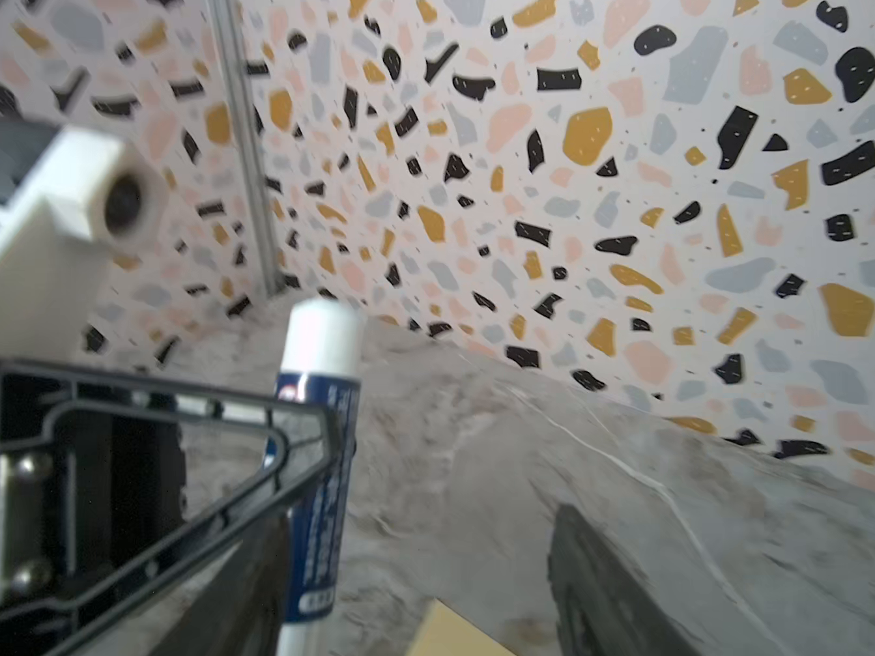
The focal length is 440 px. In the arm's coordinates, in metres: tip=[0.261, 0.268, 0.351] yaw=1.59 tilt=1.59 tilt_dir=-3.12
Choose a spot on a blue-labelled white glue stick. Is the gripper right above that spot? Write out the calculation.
Blue-labelled white glue stick: pixel (320, 376)
Going straight down, the gripper lands: below the image
Offset right in the image ~ -0.025 m
Offset up in the image ~ 0.032 m
Image right, in the arm's axes = (cos(yaw), sin(yaw)) = (cos(1.59), sin(1.59)) = (-0.019, 1.000)
Image up, in the arm's axes = (-sin(yaw), cos(yaw)) = (-1.000, -0.019)
Move = offset right * image right + offset up * image up = -0.025 * (-0.019, 1.000) + 0.032 * (-1.000, -0.019) = (-0.032, -0.026) m
New position = tip + move = (0.261, 0.268) + (-0.032, -0.026) = (0.229, 0.242) m
Length of the move = sqrt((-0.032)**2 + (-0.026)**2) = 0.041 m
Lined up (within 0.02 m)? 0.041 >= 0.02, so no
